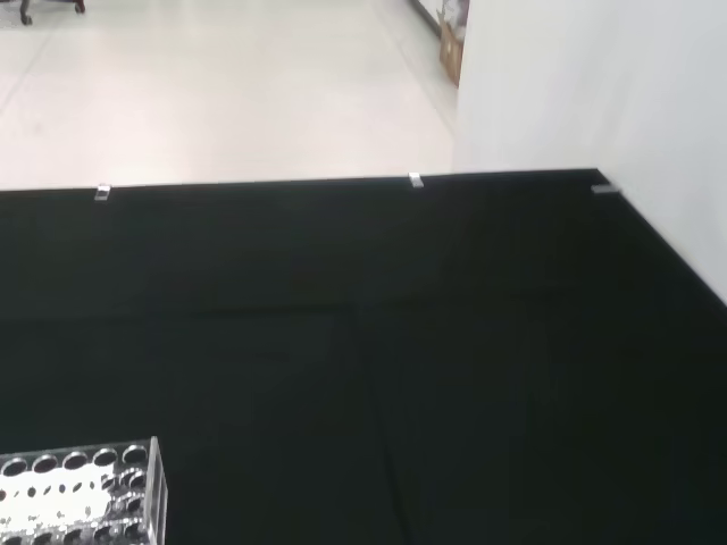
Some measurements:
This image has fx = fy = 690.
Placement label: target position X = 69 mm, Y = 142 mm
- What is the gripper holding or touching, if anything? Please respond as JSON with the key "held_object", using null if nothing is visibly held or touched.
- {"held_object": null}
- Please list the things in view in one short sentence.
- In view are a black-covered surface with small pieces of tape, a clear rack with holes, a pale floor, a white wall or panel, a brown object in the background and part of a wheeled base.
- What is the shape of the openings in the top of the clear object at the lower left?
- Round
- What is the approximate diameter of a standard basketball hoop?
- A standard basketball hoop has an inner diameter of about 46 centimetres (18 inches).
- How far does the camera sit from the rack at x=80, y=500?
- About 0.57 m.
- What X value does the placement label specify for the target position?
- 69 mm
